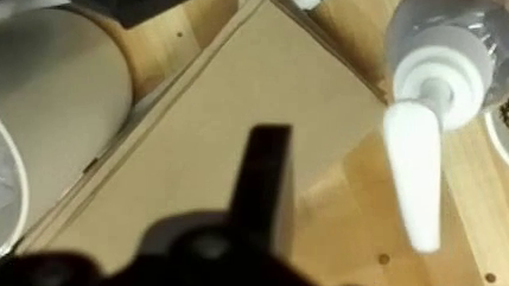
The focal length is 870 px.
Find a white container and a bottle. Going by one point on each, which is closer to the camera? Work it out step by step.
White container: at (27, 87), depth: about 38.7 cm
Bottle: at (460, 25), depth: about 25.4 cm
Depths: 25.4 < 38.7
Closer: bottle
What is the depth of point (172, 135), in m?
0.447
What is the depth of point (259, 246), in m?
0.115
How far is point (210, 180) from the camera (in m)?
0.454
